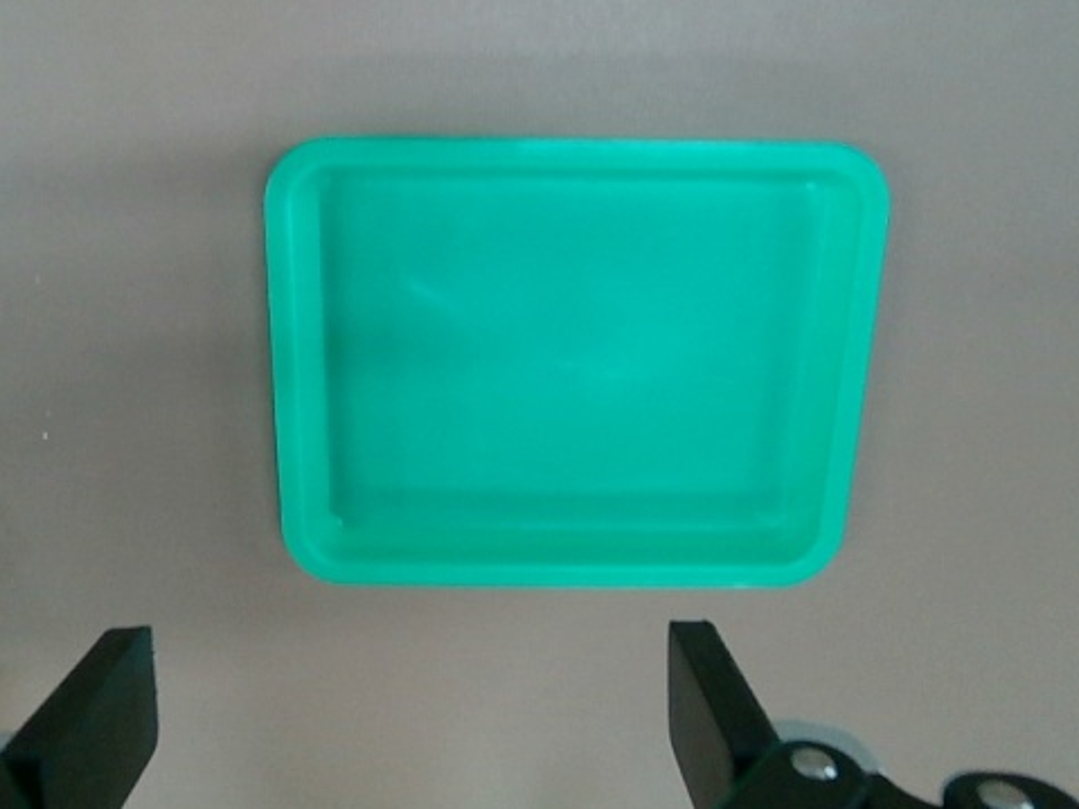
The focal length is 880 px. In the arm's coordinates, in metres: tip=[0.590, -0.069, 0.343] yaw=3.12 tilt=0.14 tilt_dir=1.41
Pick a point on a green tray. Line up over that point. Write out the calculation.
Green tray: at (571, 361)
Where the gripper would land: (456, 269)
Error right in the picture: about 0.066 m
Error up in the picture: about -0.056 m
Picture right, in the arm's axes = (cos(yaw), sin(yaw)) = (cos(3.12), sin(3.12)) = (-1.000, 0.022)
Picture up, in the arm's axes = (-sin(yaw), cos(yaw)) = (-0.022, -1.000)
Move = error right * picture right + error up * picture up = 0.066 * (-1.000, 0.022) + (-0.056) * (-0.022, -1.000) = (-0.065, 0.057) m
New position = tip + move = (0.590, -0.069) + (-0.065, 0.057) = (0.525, -0.012) m
Distance to move = sqrt((-0.065)^2 + 0.057^2) = 0.086 m
Lined up before the move (within 0.02 m)? 0.086 >= 0.02, so no
